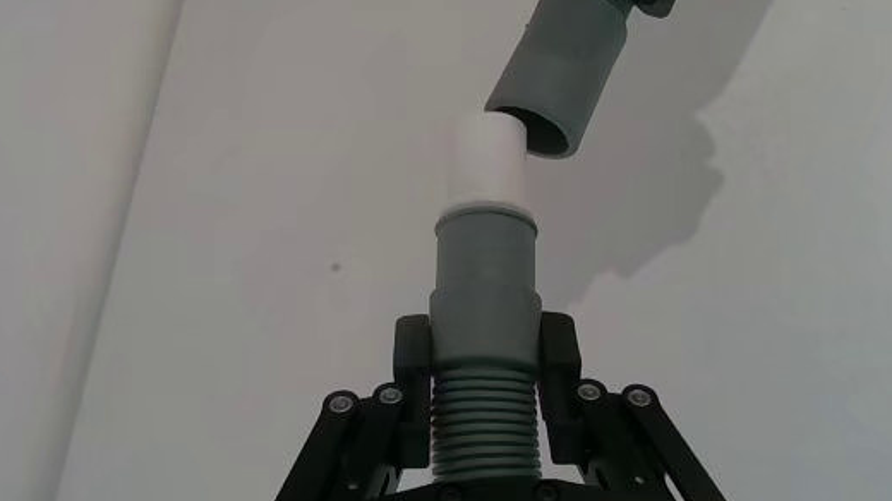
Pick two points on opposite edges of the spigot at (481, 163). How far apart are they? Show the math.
Physical size ≈ 1.9 cm
Endpoints: (451, 163), (525, 165)
Size in the image = √((525 - 451)² + (165 - 163)²) = 74 px
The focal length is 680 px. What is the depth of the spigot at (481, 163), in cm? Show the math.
Depth = focal length × physical size / size in the image = 680 × 1.9 / 74 = 17.5 cm
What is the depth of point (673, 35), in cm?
32.0
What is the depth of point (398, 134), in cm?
37.5
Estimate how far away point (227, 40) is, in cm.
46.7
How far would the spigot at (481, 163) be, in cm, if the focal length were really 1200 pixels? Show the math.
Depth = focal length × physical size / size in the image = 1200 × 1.9 / 74 = 30.8 cm
